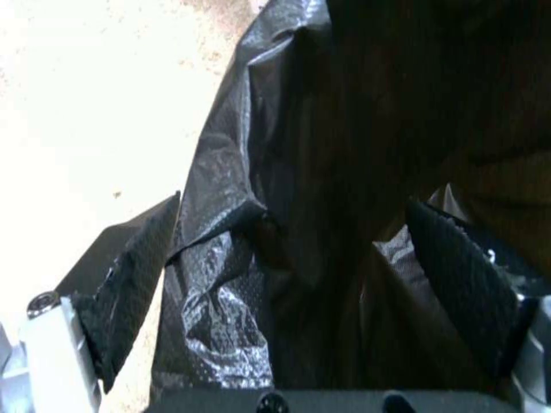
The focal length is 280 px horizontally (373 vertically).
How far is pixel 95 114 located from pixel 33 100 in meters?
0.08

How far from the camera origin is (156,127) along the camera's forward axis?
326 millimetres

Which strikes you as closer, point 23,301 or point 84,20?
point 23,301

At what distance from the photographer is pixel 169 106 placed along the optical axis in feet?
1.08

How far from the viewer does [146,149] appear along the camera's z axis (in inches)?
12.68

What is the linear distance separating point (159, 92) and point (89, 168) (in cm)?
10.5

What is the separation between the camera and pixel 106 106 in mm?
332

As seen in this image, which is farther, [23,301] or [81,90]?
[81,90]

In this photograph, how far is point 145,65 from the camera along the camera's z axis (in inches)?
13.34

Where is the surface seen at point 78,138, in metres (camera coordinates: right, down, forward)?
(-0.233, -0.059, 0.327)

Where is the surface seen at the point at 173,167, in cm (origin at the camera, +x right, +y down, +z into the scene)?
(-11.7, -3.2, 31.8)

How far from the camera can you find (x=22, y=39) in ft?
1.15

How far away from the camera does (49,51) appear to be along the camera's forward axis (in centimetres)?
34.6

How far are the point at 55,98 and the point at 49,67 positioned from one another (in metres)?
0.04

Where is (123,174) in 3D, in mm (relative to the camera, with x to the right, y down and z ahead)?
(-175, -27, 319)

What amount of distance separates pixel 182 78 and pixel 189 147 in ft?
0.21

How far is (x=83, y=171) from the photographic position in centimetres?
32.1

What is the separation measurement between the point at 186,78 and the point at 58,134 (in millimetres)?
161

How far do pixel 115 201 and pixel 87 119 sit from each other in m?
0.09

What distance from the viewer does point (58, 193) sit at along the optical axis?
0.32 m
